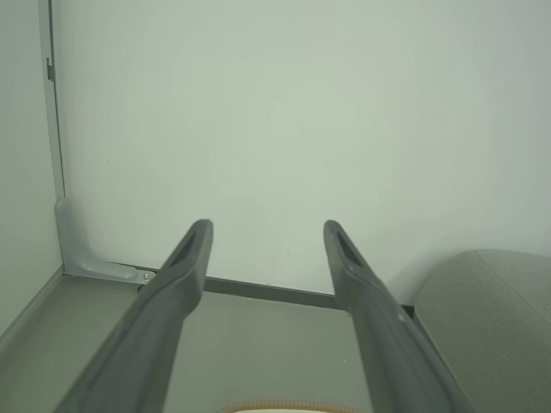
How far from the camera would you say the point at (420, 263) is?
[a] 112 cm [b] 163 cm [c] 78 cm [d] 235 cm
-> c
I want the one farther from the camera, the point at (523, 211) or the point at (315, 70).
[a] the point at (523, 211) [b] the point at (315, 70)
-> a
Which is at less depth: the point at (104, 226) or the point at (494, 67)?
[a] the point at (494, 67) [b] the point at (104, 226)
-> a
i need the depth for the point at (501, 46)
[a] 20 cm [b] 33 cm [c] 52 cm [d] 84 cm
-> c
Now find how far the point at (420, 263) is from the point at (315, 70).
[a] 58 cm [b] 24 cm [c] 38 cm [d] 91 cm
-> a
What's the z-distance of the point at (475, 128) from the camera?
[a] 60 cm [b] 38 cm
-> a
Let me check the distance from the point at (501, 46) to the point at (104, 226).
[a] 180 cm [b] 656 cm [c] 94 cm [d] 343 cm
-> c
